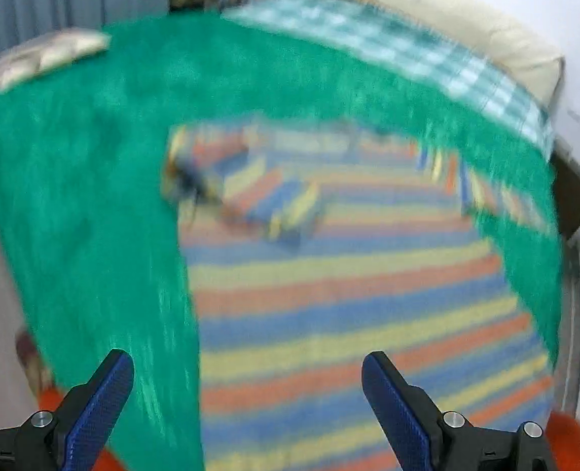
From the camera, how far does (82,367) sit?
0.641 ft

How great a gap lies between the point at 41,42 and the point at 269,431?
4.109ft

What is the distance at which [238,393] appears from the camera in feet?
0.675

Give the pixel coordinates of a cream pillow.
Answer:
(452,23)

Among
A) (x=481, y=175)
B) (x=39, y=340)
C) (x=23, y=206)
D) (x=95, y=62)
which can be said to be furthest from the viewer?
(x=95, y=62)

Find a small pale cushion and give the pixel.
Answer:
(47, 56)

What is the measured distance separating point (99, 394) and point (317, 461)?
0.572 ft

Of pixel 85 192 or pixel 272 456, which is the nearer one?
pixel 272 456

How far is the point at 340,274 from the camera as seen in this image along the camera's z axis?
304mm

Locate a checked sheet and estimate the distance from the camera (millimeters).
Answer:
(402, 53), 1176 millimeters

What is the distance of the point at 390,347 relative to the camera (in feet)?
0.843

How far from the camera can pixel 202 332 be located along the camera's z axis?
233 mm

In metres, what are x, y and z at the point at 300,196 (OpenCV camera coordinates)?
(0.013, -0.047, 0.374)

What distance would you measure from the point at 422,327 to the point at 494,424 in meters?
0.126

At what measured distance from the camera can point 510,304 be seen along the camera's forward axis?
0.306 meters

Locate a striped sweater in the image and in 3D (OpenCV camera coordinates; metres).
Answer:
(341, 297), at (0.049, 0.056, 0.285)

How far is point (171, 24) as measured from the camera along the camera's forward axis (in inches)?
41.90

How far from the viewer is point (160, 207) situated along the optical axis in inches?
12.48

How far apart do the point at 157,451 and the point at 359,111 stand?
63.8 centimetres

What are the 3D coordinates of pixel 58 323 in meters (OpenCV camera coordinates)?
(-0.202, 0.074, 0.212)

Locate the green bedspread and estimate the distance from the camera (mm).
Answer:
(87, 216), 289 mm
